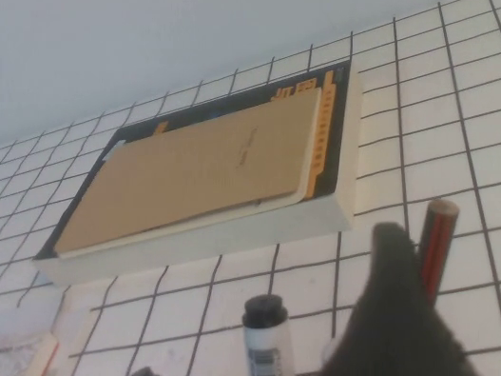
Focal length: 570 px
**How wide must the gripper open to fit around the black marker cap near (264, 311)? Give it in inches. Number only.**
0.5

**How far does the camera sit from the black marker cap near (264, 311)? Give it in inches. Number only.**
7.3

